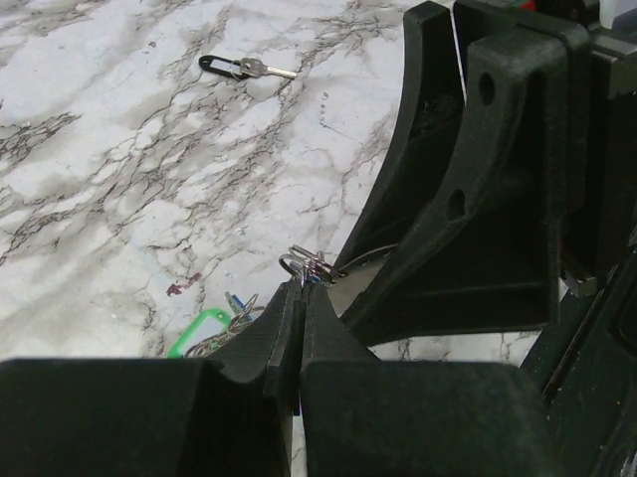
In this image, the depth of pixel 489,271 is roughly 14.0 cm.
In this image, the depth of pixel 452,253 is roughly 13.8 cm.
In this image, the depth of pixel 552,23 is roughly 8.6 cm.
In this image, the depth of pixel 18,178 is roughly 27.6 cm.
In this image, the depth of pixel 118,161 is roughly 29.7 cm.
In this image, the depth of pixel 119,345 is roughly 23.9 cm.
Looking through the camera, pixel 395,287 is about 14.5 cm away.
